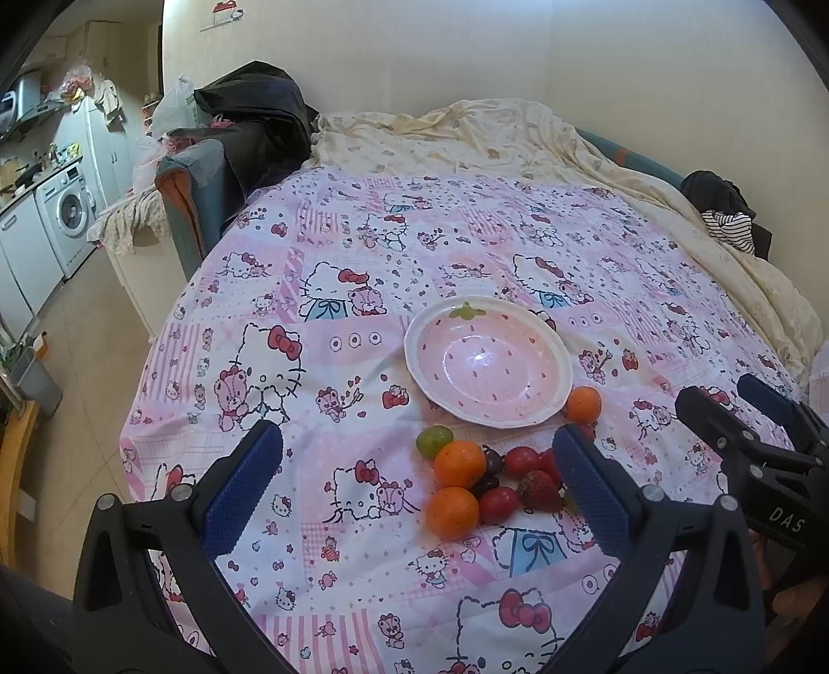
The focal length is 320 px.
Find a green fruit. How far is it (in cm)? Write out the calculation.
Location: (433, 438)
Endpoints: (419, 453), (446, 427)
Size in pixels = √((446 − 419)² + (453 − 427)²) = 37 px
Physical size ≈ 3.3 cm
Depth = focal length × physical size / size in pixels = 320 × 3.3 / 37 = 28.5 cm
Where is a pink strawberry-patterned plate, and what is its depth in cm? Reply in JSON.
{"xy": [482, 356], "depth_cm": 37.6}
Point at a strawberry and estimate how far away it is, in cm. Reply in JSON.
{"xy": [537, 490], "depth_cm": 22.5}
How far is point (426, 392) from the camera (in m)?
0.300
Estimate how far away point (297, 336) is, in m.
0.339
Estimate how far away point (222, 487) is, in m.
0.068
